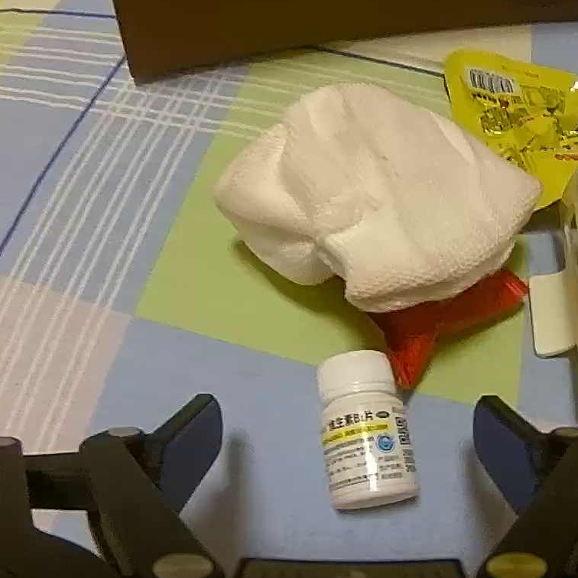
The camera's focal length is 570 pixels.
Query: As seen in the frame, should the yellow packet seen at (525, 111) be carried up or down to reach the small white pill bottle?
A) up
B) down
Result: B
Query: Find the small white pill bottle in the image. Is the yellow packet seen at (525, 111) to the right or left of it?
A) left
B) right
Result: B
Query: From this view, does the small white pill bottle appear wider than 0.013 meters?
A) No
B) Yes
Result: B
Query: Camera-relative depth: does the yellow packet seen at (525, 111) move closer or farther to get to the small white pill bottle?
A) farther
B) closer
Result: B
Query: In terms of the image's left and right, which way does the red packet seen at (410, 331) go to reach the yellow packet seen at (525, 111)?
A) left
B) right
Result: B
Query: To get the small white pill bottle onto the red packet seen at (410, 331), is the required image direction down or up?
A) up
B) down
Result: A
